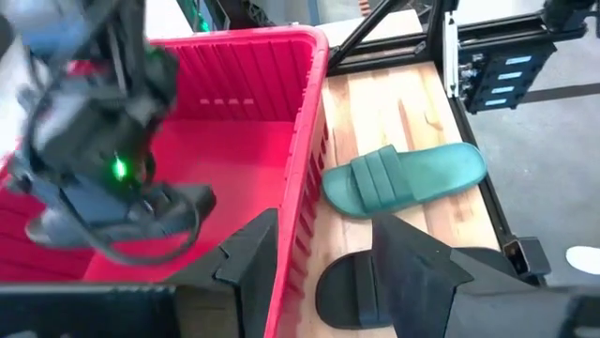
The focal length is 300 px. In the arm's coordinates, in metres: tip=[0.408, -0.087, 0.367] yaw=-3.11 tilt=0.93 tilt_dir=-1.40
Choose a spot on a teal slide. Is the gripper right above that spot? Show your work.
Teal slide: pixel (390, 179)
Spot straight below the gripper: (361, 329)
Error right in the picture ≈ 0.069 m
Error up in the picture ≈ 0.208 m
Picture right, in the arm's axes = (cos(yaw), sin(yaw)) = (cos(-3.11), sin(-3.11)) = (-1.000, -0.032)
Picture up, in the arm's axes = (-sin(yaw), cos(yaw)) = (0.032, -1.000)
Move = error right × picture right + error up × picture up = 0.069 × (-1.000, -0.032) + 0.208 × (0.032, -1.000) = (-0.062, -0.210) m
Target = tip + move = (0.408, -0.087) + (-0.062, -0.210) = (0.346, -0.297) m
Distance to move = √((-0.062)² + (-0.210)²) = 0.219 m
Lined up (within 0.02 m)? 0.219 ≥ 0.02, so no
